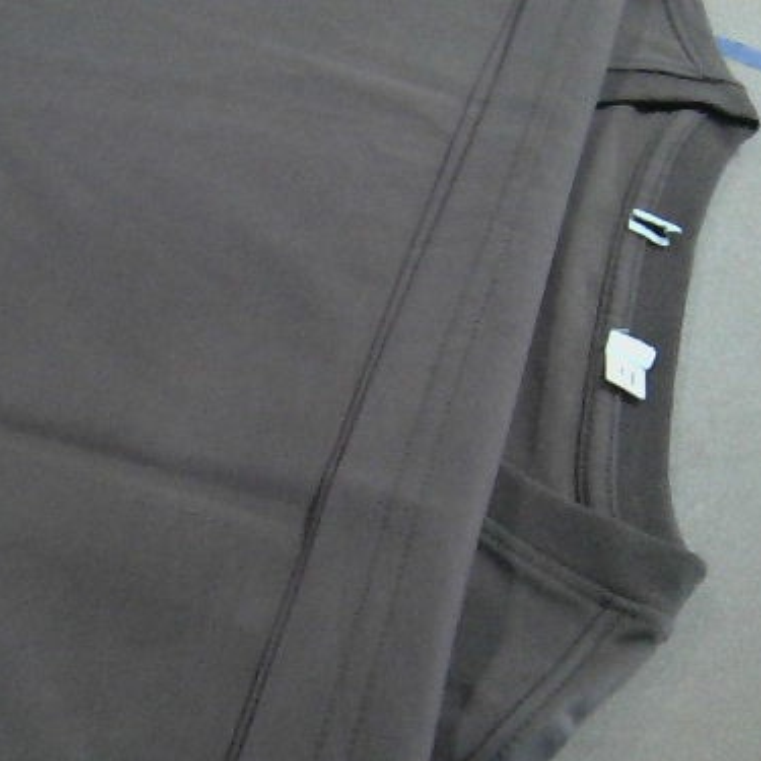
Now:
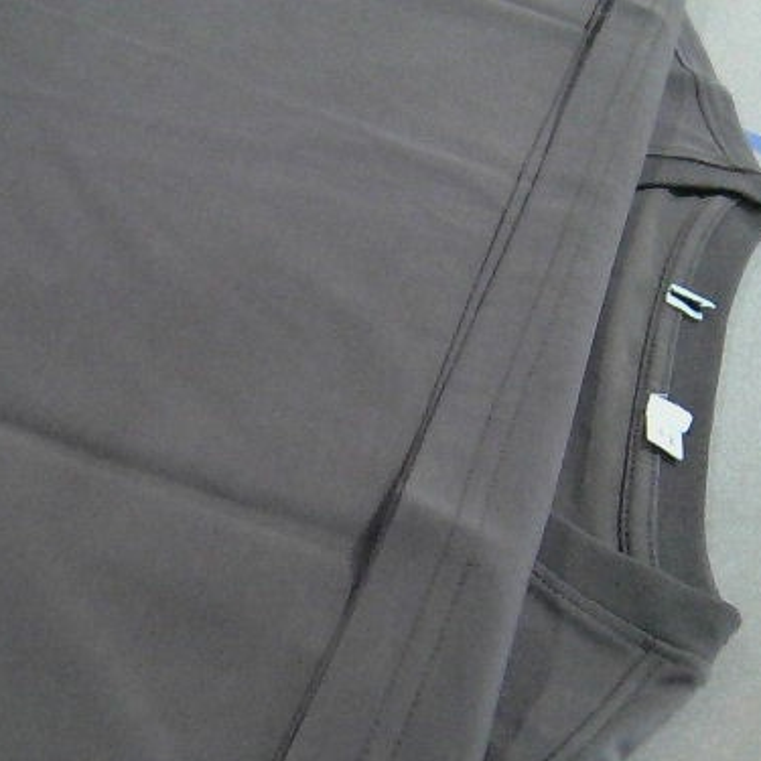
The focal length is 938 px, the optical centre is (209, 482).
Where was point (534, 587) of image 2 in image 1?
[484, 545]
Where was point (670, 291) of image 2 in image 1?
[633, 216]
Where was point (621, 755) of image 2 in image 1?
[575, 719]
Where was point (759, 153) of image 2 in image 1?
[734, 60]
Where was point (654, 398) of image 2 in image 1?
[614, 334]
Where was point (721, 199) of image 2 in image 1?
[689, 114]
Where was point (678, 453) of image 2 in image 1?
[640, 392]
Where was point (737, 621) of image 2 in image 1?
[702, 571]
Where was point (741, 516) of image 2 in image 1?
[709, 455]
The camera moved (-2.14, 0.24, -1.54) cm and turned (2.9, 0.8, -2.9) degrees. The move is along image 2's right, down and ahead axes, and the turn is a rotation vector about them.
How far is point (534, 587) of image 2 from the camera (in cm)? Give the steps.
Match in image 1: (484, 545)
Lens distortion: small
Corrected for the turn = (484, 545) rotated by (-2.9, -0.8, 2.9) degrees = (466, 606)
Parallax in x = 466 - 534 = -68 px
Pixels from centre = 466 - 209 = 257 px
Depth = (focal length * move right - pixels from centre * move ahead) / parallax = (938 * (-2.14) - 257 * (-1.54)) / (-68) = (-2007.32 - (-395.78)) / (-68) = -1611.54 / (-68) = 23.7 cm
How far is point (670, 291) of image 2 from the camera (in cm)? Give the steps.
Match in image 1: (633, 216)
Lens distortion: small
Corrected for the turn = (633, 216) rotated by (-2.9, -0.8, 2.9) degrees = (624, 289)
Parallax in x = 624 - 670 = -46 px
Pixels from centre = 624 - 209 = 415 px
Depth = (focal length * move right - pixels from centre * move ahead) / parallax = (938 * (-2.14) - 415 * (-1.54)) / (-46) = (-2007.32 - (-639.1)) / (-46) = -1368.22 / (-46) = 29.7 cm
